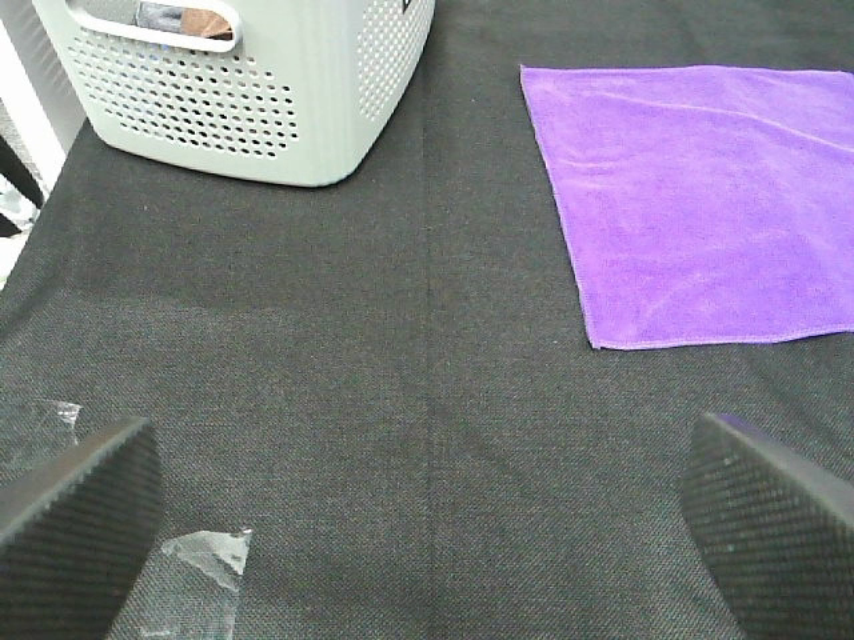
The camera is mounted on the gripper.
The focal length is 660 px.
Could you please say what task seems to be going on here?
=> Handling a cloth, possibly to fold it
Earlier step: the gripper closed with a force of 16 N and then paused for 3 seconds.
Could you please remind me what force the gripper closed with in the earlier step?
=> The gripper closed with a force of 16 N.
In the image, to point at the grey perforated basket located at (242,80), up or down for the end effector?
=> up
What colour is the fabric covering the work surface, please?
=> Black or dark grey
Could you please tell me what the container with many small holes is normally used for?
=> It is normally used for storing and carrying household items.
